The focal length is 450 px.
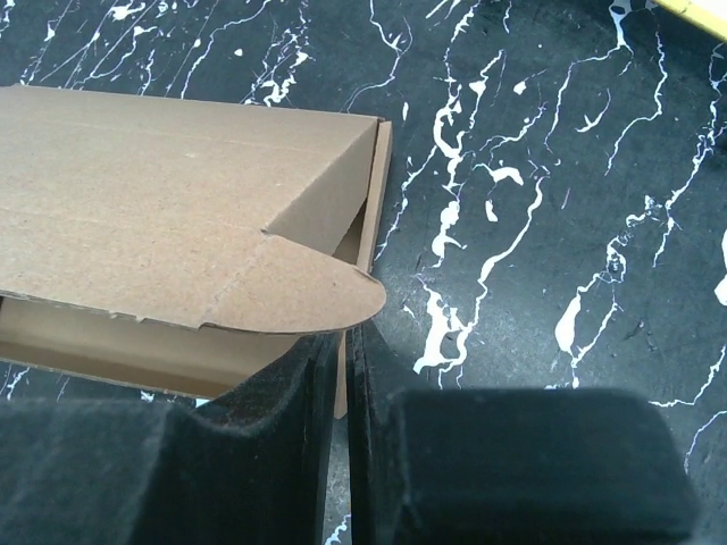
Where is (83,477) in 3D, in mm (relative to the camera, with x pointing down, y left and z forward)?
(14, 19, 31)

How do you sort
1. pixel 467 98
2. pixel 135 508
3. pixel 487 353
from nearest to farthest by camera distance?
pixel 135 508 → pixel 487 353 → pixel 467 98

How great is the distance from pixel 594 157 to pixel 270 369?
194 millimetres

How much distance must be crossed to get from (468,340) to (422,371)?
0.086 feet

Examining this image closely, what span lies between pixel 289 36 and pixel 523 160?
0.478ft

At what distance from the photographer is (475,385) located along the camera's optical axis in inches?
8.02

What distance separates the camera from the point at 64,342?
0.23m

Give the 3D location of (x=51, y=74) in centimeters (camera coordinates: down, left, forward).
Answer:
(-12.1, 18.7, 26.4)

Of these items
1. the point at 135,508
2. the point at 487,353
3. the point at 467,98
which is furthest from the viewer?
the point at 467,98

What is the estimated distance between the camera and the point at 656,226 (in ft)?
0.68

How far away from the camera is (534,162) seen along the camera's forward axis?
0.22m

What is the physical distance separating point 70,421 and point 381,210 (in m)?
0.19

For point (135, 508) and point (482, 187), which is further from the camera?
point (482, 187)

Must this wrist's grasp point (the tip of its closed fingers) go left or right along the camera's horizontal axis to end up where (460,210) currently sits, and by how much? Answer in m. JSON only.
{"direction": "right", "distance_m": 0.055}

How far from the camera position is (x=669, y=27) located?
0.22 m

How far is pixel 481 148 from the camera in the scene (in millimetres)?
224

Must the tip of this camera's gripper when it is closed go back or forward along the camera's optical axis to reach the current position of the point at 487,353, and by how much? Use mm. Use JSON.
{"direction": "forward", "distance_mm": 56}

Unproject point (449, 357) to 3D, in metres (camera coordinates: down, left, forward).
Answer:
(0.037, -0.039, 0.207)

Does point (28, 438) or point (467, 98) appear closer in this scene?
point (28, 438)

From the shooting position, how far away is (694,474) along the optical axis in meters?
0.19

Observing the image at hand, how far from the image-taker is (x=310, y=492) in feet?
0.31

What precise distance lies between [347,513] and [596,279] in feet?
0.51

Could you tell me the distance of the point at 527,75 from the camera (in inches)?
8.96

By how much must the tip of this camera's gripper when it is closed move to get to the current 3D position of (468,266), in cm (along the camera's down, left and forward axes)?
(-2.2, -5.8, 6.4)

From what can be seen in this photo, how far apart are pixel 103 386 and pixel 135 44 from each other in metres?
0.20

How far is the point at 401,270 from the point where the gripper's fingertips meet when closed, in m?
0.07

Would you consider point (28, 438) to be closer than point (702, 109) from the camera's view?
Yes
